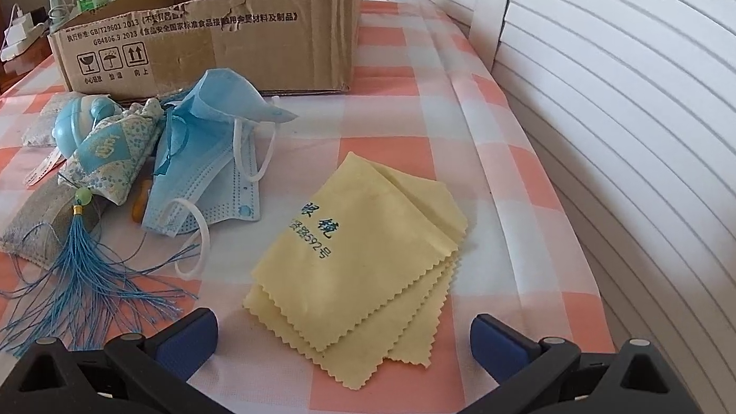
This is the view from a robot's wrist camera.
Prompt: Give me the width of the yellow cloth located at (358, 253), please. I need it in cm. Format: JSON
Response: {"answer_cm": 7.7}

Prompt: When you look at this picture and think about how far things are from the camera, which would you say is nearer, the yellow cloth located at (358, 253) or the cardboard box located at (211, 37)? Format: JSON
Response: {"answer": "yellow cloth"}

